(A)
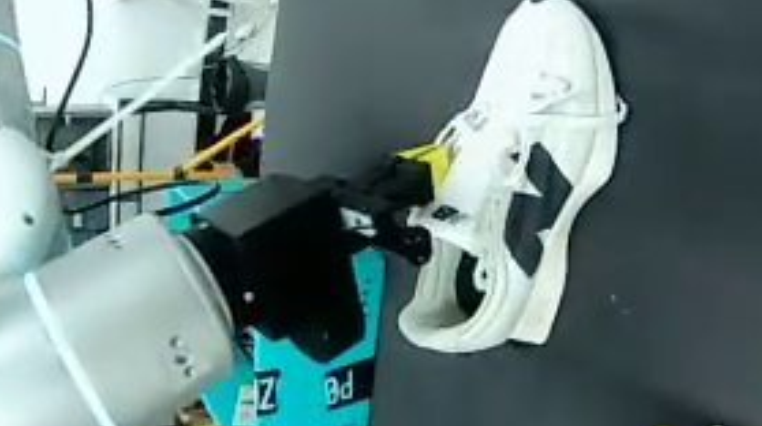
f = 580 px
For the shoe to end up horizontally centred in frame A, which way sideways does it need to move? left
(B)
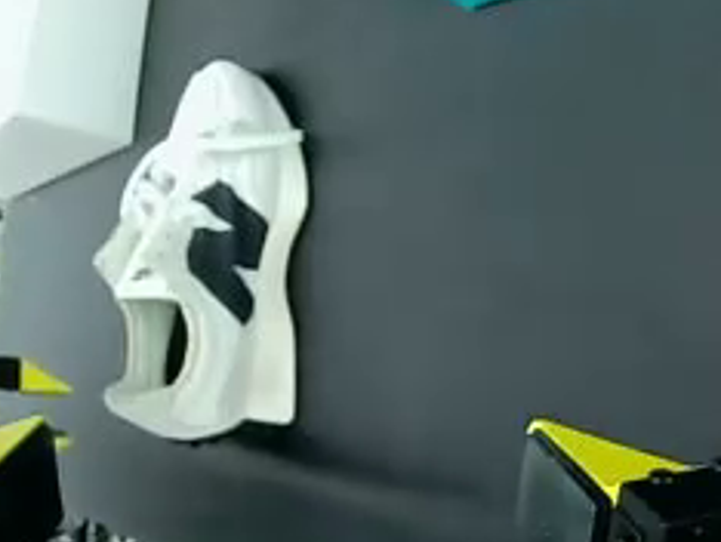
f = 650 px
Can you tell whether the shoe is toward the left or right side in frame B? left
